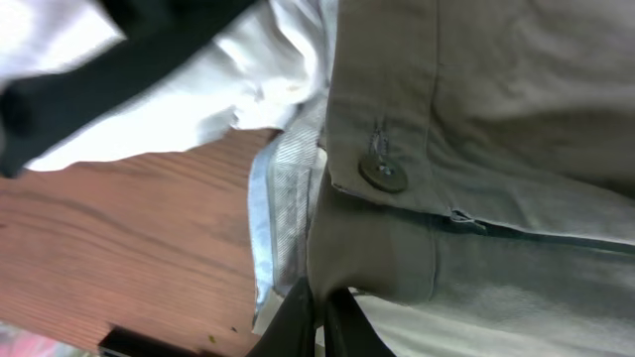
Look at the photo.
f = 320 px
The camera sees the point at (x=554, y=178) at a depth of 18.3cm.
A string stretched from the point at (x=554, y=178) to the point at (x=573, y=92) would measure 4.7cm.
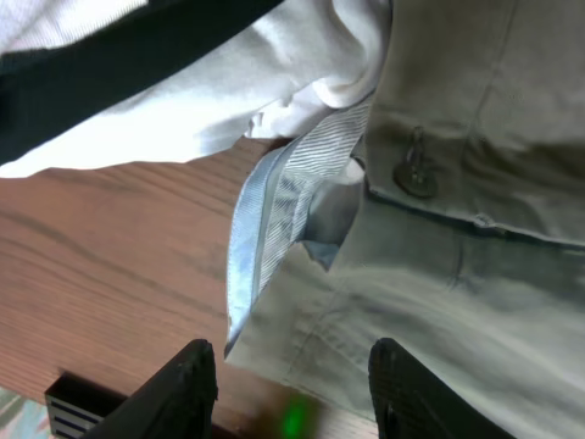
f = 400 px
The camera sees the point at (x=257, y=306) at a depth of 22.4cm.
A string stretched from the point at (x=166, y=23) to the point at (x=469, y=200) would measure 14.9cm.
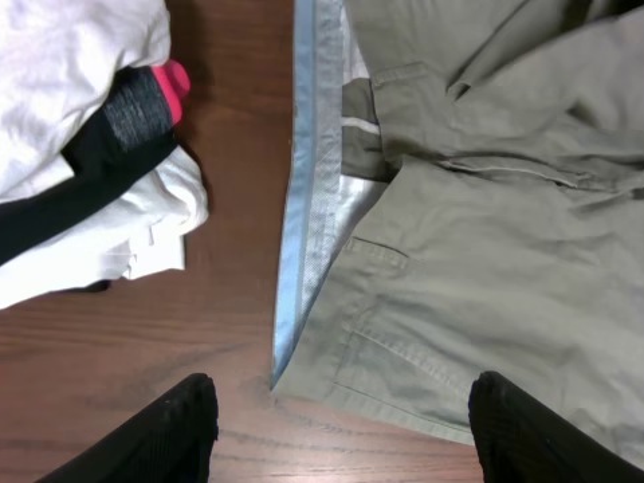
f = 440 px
The camera sees the point at (x=160, y=298) at a depth of 34.3cm.
A string stretched from the point at (x=31, y=228) to the point at (x=160, y=298) would measure 10.5cm.
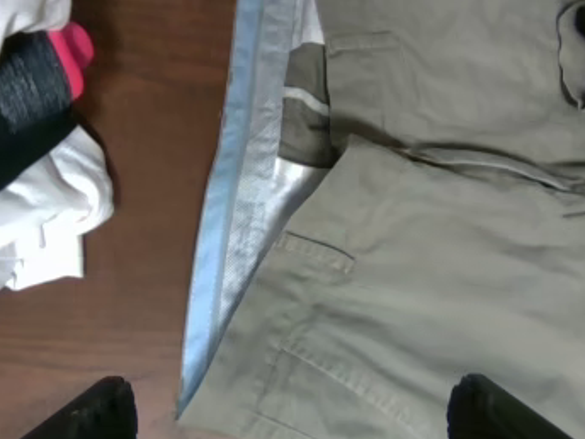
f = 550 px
The camera sees the point at (x=315, y=182) at a depth of 36.9cm.
A string stretched from the point at (x=417, y=378) to the point at (x=310, y=283) would measure 9.4cm.
